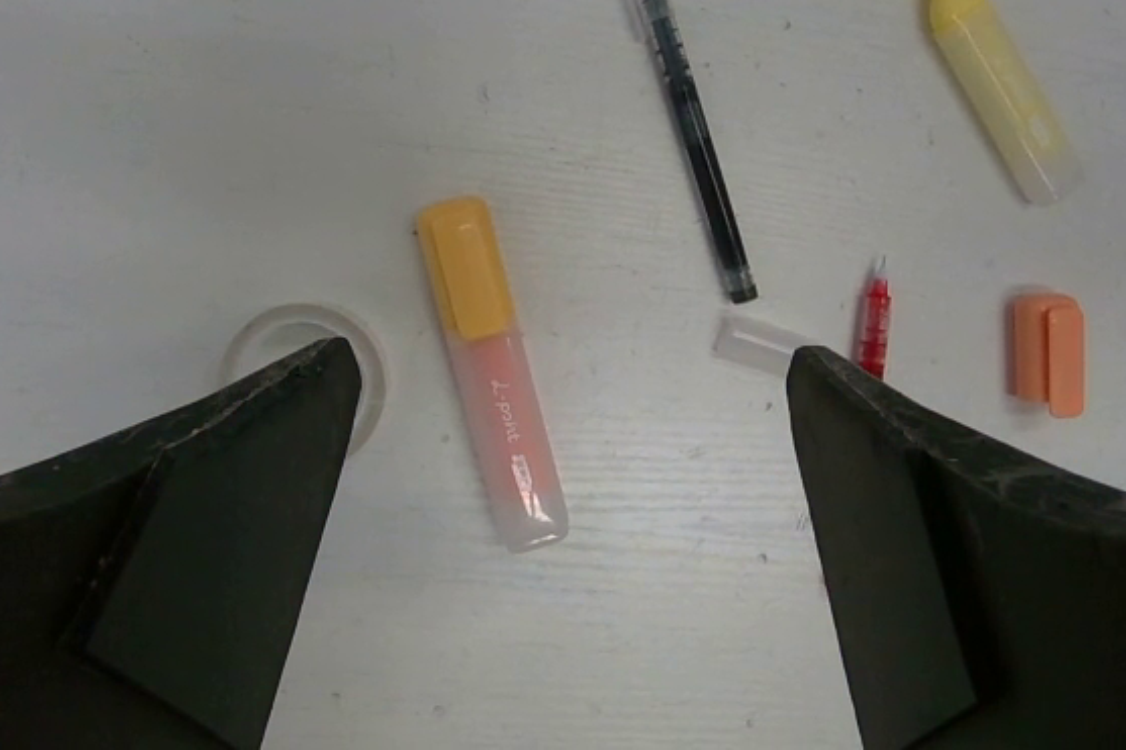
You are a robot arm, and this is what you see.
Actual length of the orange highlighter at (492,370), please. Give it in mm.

close to 118 mm

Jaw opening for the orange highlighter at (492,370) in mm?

About 24 mm, judging by the image.

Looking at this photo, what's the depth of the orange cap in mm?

The camera is 291 mm from the orange cap.

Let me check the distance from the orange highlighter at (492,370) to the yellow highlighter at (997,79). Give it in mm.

They're about 211 mm apart.

